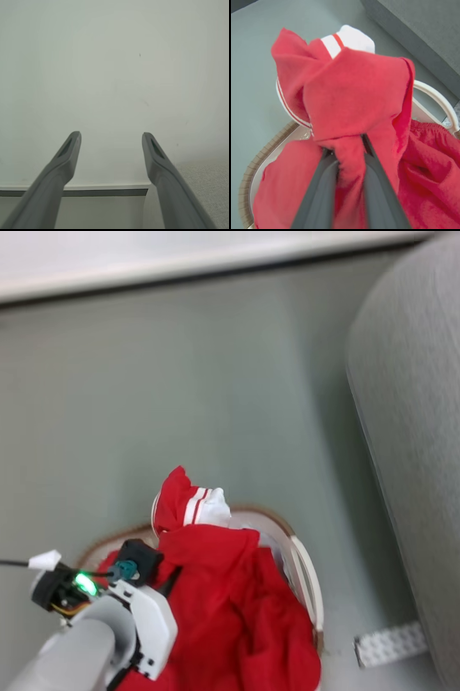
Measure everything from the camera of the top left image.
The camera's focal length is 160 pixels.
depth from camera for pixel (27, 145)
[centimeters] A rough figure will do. 63 cm from the camera.
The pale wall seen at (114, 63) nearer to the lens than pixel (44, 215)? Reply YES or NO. NO
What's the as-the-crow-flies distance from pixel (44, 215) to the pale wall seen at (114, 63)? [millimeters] It comes to 521 mm.
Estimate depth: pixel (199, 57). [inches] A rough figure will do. It's 20 in away.
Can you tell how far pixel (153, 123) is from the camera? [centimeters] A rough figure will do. Depth: 59 cm.
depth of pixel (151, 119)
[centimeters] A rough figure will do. That's 59 cm.
